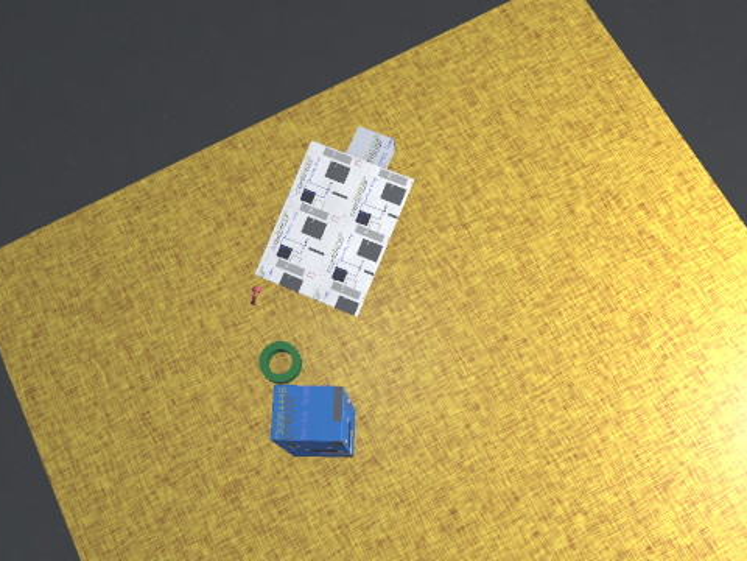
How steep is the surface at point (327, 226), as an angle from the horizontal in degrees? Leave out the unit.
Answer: 11
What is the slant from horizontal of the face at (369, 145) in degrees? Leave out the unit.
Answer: 0
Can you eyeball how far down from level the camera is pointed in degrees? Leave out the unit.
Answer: 73
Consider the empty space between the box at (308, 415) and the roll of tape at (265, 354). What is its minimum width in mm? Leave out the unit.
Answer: 35
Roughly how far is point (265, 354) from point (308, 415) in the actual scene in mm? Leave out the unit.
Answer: 202
